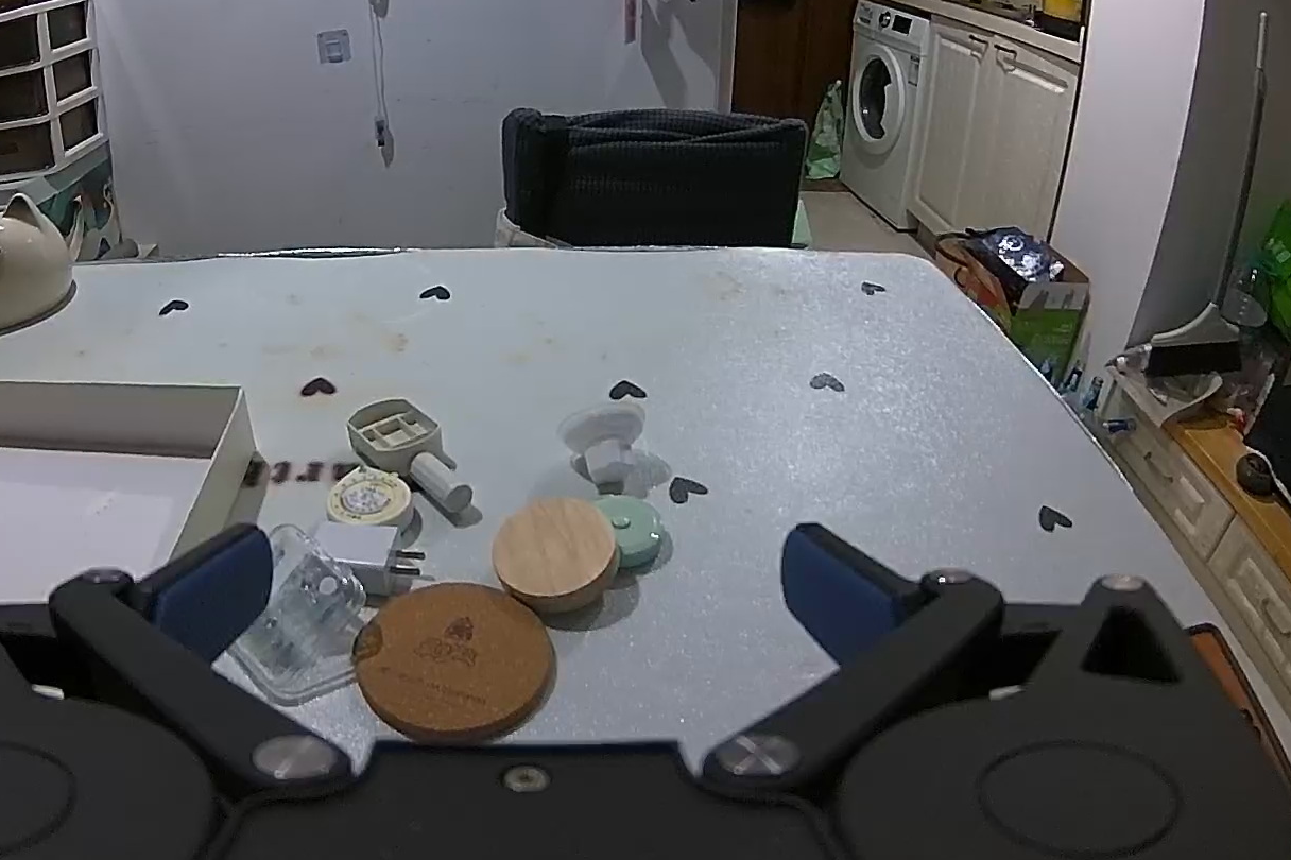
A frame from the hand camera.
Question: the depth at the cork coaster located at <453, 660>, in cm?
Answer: 36.2 centimetres

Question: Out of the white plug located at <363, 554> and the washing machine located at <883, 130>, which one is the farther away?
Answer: The washing machine

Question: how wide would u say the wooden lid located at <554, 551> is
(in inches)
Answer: 2.6 inches

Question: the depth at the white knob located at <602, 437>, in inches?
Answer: 19.1 inches

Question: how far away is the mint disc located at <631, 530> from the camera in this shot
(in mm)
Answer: 435 millimetres

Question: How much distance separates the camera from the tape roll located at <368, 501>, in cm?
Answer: 45.0 centimetres

